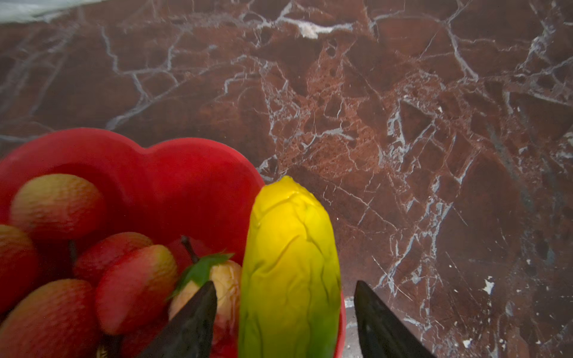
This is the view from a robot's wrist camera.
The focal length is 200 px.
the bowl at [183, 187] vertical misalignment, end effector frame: Up by 0.020 metres.
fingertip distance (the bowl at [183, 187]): 0.094 metres.
